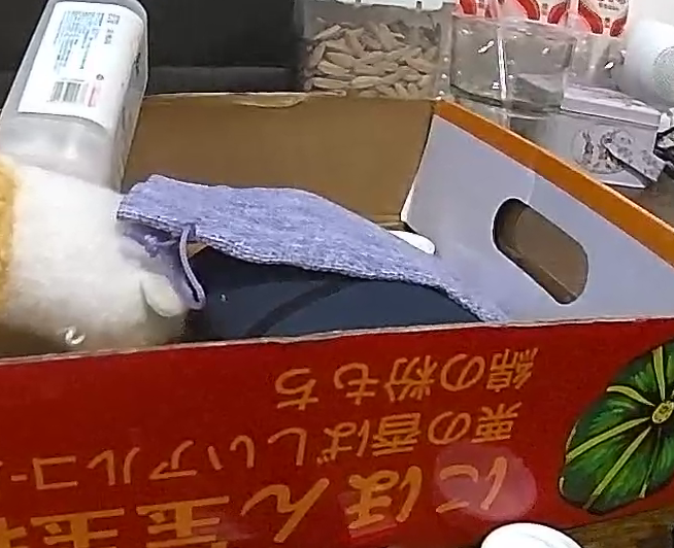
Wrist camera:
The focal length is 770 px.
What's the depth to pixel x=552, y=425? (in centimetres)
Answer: 17.7 centimeters.
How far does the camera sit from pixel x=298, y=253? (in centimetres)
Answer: 23.7 centimeters.
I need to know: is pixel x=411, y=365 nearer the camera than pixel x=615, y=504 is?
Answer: Yes.
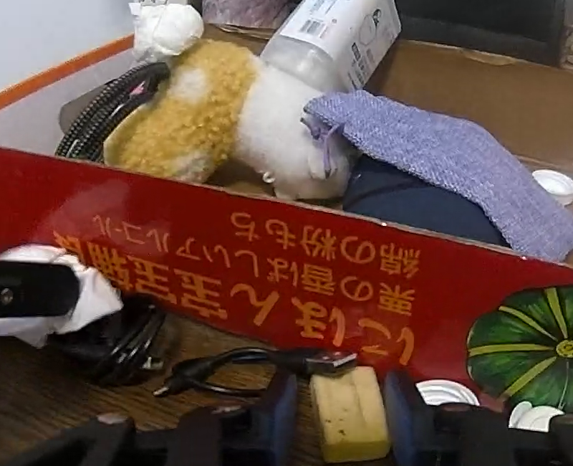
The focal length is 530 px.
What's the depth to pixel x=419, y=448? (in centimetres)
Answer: 9.1 centimeters.
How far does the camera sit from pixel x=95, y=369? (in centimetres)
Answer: 18.1 centimeters.
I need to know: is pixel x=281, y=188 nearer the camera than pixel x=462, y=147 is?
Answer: No.
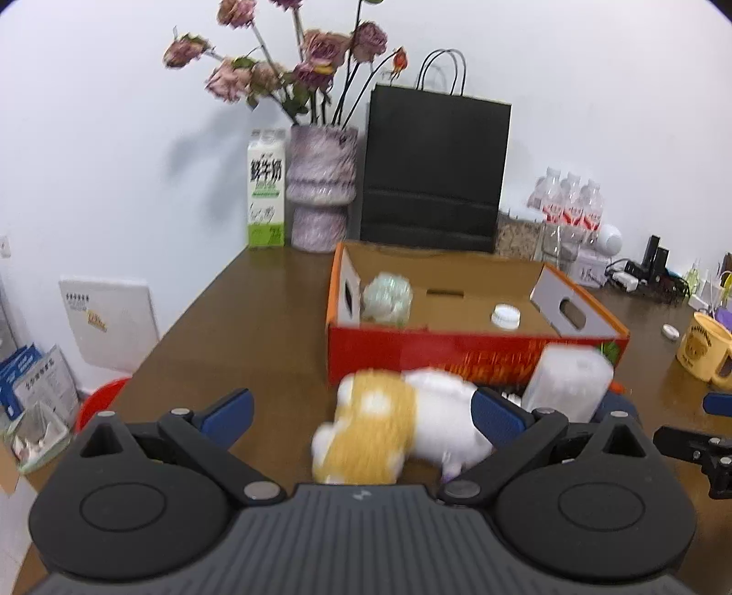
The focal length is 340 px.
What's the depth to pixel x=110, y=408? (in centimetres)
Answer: 24.7 centimeters.
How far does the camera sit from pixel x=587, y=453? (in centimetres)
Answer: 6.5 centimeters.
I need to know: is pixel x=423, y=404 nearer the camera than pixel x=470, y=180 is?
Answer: Yes.
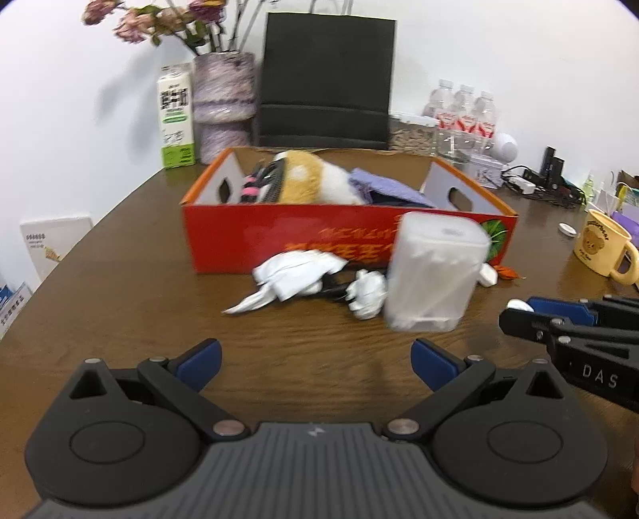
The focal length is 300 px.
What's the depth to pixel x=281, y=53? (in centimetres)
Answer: 45.8 centimeters.
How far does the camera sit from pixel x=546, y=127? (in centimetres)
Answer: 61.6 centimeters.
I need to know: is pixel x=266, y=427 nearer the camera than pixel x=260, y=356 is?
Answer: Yes.
